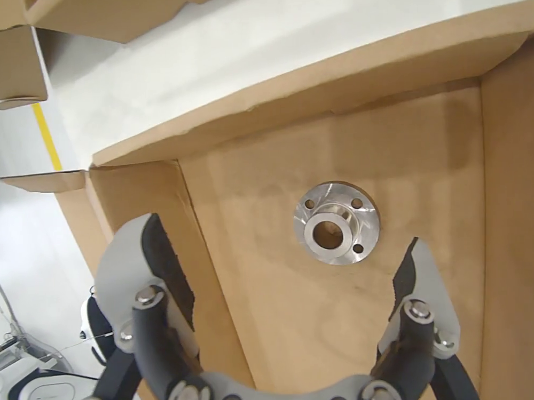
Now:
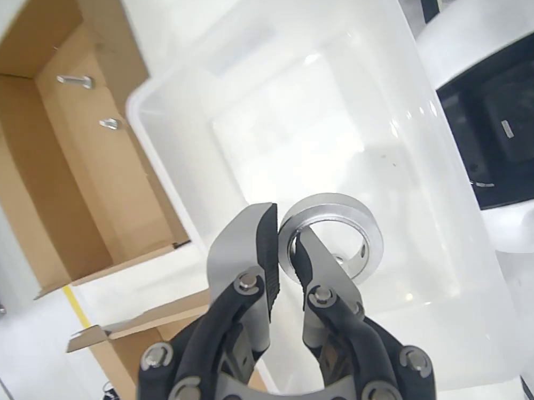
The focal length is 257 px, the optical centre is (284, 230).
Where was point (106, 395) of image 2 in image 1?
[92, 296]
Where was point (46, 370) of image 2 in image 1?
[34, 262]
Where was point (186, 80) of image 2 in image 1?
out of view
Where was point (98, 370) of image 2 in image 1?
[88, 271]
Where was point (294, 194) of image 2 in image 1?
out of view
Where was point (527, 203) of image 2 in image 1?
out of view
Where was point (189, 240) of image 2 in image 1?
out of view
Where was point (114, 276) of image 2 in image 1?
[119, 67]
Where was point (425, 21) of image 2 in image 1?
out of view
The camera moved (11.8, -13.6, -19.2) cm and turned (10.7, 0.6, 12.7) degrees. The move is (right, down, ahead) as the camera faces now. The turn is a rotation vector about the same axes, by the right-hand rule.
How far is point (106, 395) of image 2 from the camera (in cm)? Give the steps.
Same point in image 1: (92, 296)
Lens distortion: too large to triangulate
Depth by eye: about 131.2 cm
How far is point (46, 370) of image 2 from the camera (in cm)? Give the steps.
Same point in image 1: (34, 262)
Lens distortion: too large to triangulate
Depth by eye: about 203.9 cm
